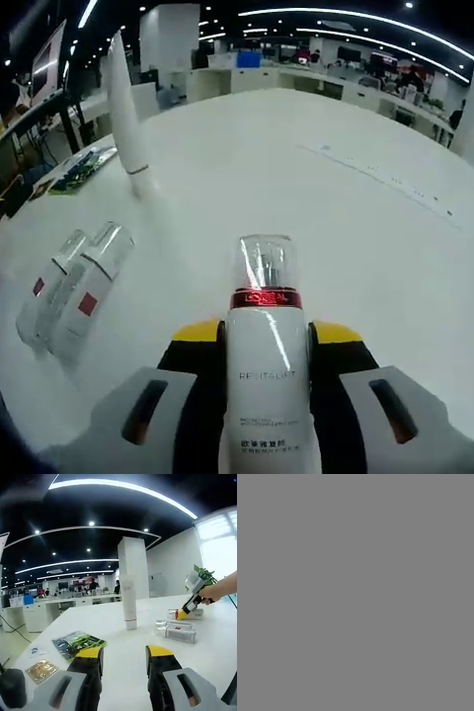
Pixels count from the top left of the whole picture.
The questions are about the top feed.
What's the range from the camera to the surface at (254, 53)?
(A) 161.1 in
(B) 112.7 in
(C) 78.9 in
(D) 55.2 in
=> C
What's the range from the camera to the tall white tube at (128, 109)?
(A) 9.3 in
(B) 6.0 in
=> B
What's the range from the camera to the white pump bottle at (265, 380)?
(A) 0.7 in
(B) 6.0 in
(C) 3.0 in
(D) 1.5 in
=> C
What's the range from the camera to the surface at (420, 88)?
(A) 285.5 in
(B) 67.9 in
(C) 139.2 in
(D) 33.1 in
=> B
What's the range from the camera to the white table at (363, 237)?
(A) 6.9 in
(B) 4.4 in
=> A
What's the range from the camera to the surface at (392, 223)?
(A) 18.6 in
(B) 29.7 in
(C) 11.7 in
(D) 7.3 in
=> D
